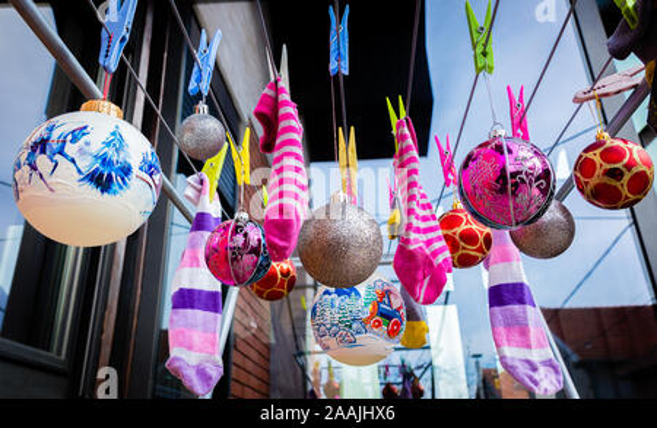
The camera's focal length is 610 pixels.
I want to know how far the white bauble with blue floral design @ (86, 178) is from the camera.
39.3cm
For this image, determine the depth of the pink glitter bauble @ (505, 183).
48.0cm
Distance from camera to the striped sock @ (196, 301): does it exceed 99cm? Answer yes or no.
No
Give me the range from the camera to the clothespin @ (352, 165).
61.2cm
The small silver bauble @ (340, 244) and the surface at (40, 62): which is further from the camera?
The surface at (40, 62)
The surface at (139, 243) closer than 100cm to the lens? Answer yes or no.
Yes
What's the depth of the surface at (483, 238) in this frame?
63.4cm
